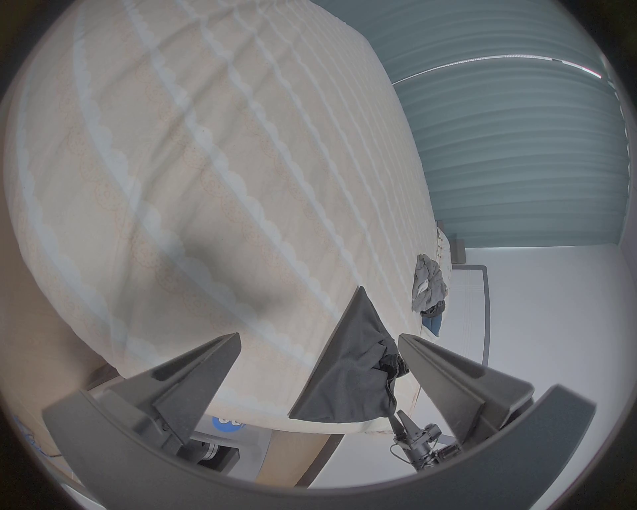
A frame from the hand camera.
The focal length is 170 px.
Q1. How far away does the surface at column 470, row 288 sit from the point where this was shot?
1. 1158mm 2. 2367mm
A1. 1

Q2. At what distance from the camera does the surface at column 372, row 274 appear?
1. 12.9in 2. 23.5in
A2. 1

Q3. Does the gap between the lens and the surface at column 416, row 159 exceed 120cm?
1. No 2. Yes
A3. 1

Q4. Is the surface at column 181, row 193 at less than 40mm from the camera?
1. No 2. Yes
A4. 1

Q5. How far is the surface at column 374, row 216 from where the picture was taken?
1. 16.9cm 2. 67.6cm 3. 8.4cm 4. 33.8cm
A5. 4

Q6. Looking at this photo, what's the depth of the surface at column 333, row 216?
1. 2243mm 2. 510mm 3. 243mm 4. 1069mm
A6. 3

